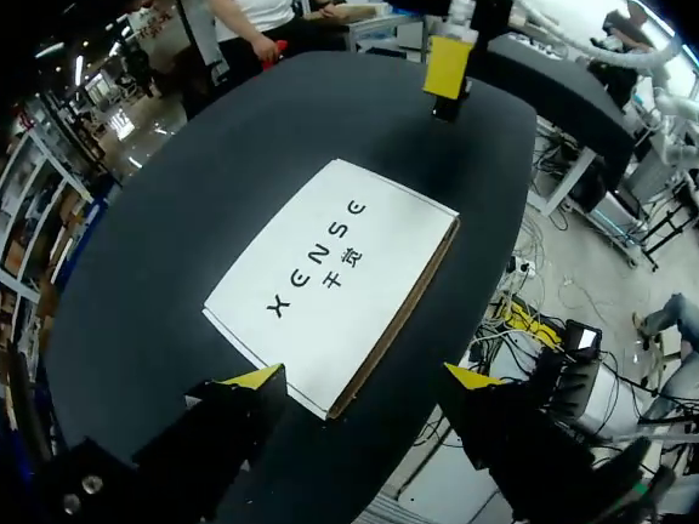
Input: need distance the spot at pixel <259, 188> to the box seen at <333, 275>
Output: 19.3 centimetres
Input: Check if the spot at pixel <249, 189> is closer to camera than the box seen at <333, 275>.
Output: No
Input: is the spot at pixel <336, 119> nearer to camera compared to the spot at pixel <342, 312>
Output: No
Input: What's the distance from my viewpoint to the spot at pixel <259, 188>?
Output: 31.6 centimetres
Input: Say the depth of the spot at pixel <437, 244>.
Output: 20.4 centimetres
Input: the depth at the spot at pixel <401, 324>?
Output: 20.9 centimetres
